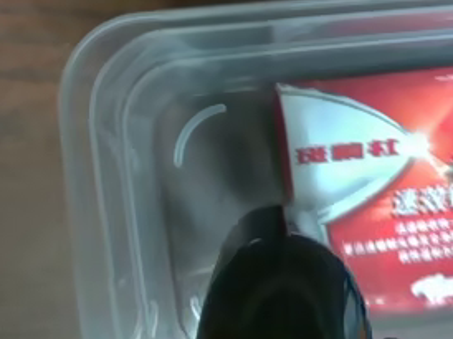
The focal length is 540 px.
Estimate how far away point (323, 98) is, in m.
0.185
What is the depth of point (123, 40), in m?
0.211
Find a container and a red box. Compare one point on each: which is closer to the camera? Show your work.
Container: at (192, 169), depth ≈ 21.9 cm
Red box: at (376, 128), depth ≈ 18.6 cm
Depths: 18.6 < 21.9
Answer: red box
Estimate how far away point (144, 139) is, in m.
0.216
